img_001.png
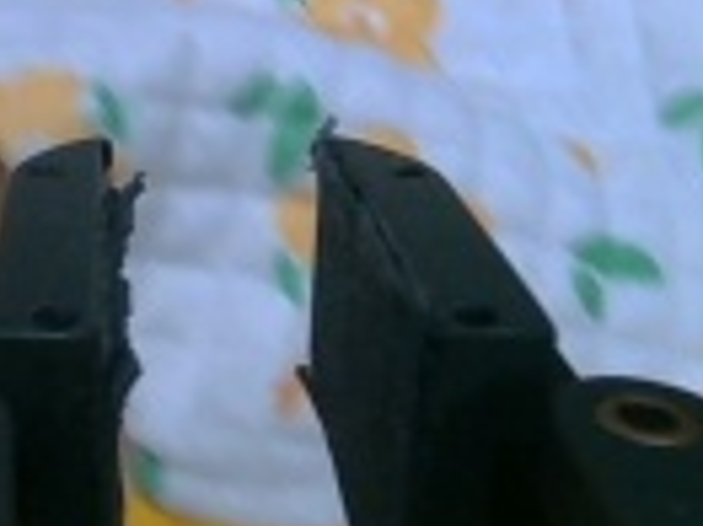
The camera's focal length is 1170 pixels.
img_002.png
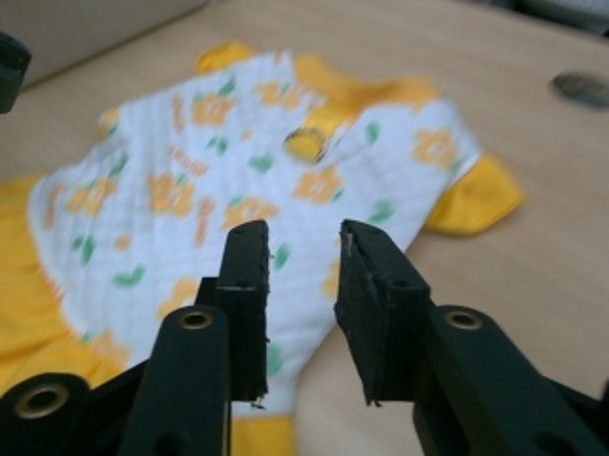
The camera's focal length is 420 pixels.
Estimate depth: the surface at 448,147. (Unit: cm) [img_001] 18.9 cm.
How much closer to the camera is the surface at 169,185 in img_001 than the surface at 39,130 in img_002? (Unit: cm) 10.0 cm.
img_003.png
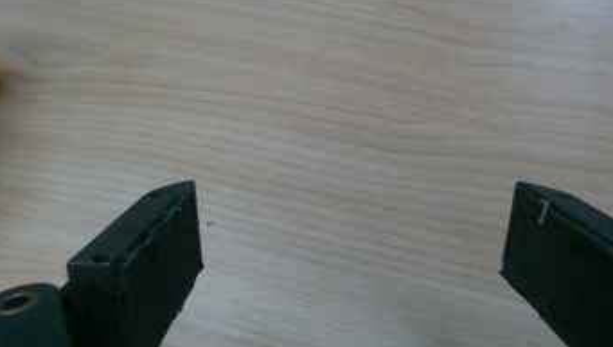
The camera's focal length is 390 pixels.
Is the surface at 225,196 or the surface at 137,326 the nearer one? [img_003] The surface at 137,326.
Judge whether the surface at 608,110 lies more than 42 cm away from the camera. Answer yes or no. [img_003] No.
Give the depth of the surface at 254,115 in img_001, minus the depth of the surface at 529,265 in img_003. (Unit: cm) 9.1 cm.
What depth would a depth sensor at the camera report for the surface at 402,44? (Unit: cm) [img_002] 36.1 cm.
